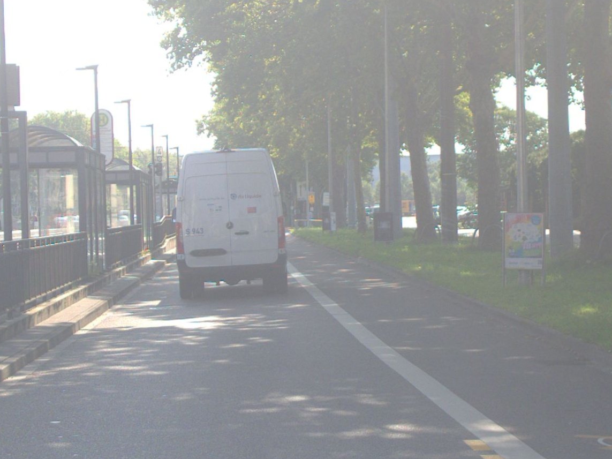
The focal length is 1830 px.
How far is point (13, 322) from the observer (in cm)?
2178

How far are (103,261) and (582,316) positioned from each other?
48.0 ft

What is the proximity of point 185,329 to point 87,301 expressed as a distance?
219 inches

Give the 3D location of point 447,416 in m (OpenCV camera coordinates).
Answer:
(1.05, 1.38, 13.68)

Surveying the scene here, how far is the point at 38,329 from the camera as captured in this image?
75.7 feet

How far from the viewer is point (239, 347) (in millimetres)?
20845

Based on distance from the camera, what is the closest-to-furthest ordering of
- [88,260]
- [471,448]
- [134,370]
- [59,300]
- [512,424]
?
1. [471,448]
2. [512,424]
3. [134,370]
4. [59,300]
5. [88,260]

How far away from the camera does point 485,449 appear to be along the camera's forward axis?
11777 millimetres

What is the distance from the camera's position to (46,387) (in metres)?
16.2

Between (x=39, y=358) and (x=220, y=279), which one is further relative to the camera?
(x=220, y=279)

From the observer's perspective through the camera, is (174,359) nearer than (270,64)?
Yes

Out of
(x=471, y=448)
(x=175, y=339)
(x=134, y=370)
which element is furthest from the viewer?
(x=175, y=339)

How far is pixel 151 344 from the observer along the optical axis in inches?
852

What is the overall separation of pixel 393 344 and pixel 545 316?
10.1 ft

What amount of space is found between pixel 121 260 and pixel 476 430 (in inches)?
1094

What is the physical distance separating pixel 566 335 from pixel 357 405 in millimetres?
6255

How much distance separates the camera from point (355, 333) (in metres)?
22.6

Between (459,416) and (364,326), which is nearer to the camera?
(459,416)

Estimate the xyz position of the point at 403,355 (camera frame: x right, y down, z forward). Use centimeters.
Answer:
(102, 131, 1922)

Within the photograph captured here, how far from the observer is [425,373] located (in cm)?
1696

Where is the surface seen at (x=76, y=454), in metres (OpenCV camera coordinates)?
(-1.44, 1.41, 11.47)

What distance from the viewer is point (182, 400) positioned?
48.9 ft

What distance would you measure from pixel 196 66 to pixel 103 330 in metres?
22.7
